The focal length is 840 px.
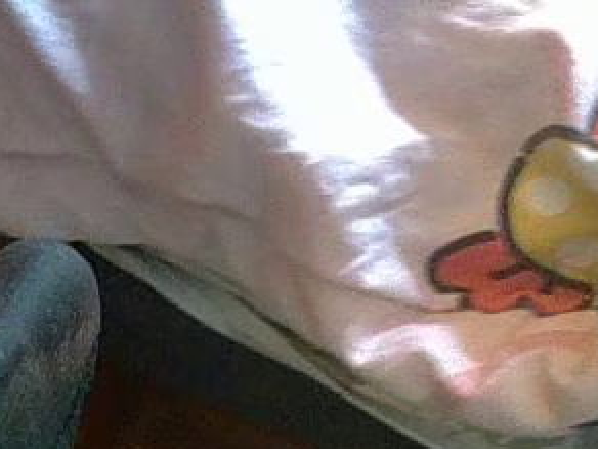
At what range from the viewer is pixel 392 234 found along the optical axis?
0.26m

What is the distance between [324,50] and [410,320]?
0.09m

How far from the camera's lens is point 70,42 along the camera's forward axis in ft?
0.94

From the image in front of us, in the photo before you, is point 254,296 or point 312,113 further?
point 254,296

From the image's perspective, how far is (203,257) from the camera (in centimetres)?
31.3

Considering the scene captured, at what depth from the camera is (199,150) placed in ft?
0.88

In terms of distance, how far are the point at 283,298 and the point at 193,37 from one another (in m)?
0.09

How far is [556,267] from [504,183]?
0.03 meters

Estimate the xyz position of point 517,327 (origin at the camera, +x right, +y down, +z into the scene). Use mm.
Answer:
(66, 31, 253)

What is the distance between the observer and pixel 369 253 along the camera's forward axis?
0.26 m

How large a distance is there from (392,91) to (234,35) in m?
0.05

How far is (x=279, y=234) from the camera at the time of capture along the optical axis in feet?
0.88

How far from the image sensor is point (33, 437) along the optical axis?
7.5 centimetres

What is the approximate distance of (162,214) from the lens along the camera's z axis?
12.12 inches

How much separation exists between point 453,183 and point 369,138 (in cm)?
3.0

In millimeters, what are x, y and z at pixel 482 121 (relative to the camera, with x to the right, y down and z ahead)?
(55, -31, 254)

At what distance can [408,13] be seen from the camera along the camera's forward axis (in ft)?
0.85

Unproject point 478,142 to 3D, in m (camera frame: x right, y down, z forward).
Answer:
(0.054, -0.025, 0.255)

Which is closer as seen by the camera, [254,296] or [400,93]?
[400,93]

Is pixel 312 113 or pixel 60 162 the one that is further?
pixel 60 162
